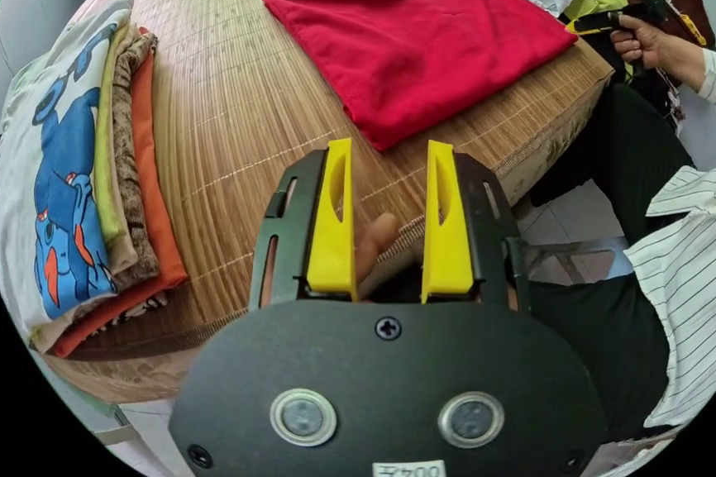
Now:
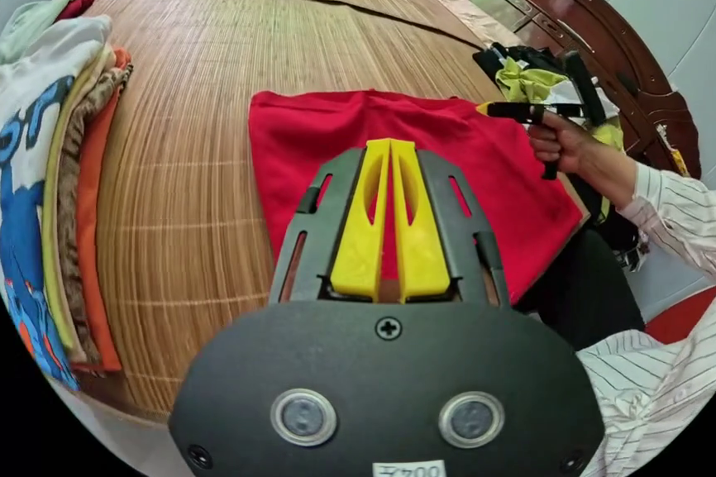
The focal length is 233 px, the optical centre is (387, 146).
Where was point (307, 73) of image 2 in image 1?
out of view
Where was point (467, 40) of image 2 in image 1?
out of view
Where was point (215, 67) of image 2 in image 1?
[235, 8]
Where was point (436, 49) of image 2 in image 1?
out of view
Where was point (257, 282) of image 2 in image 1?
[326, 126]
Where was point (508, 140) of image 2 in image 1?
[516, 9]
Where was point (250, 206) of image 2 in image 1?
[303, 75]
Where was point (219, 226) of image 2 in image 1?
[280, 96]
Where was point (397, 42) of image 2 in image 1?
out of view
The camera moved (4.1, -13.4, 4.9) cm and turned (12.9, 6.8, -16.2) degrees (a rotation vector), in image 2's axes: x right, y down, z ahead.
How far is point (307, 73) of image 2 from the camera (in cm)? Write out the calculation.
Match in image 1: out of view, so can't triangulate
Depth ≈ 44.3 cm
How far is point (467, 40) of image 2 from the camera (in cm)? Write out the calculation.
Match in image 1: out of view, so can't triangulate
Depth ≈ 106.0 cm
